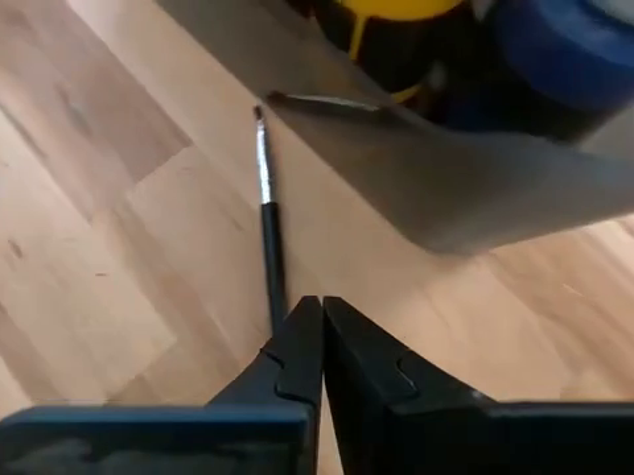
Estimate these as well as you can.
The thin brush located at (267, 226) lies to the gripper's left.
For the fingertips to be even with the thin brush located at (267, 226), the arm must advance 3.4 cm.
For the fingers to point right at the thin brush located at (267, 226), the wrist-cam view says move up.
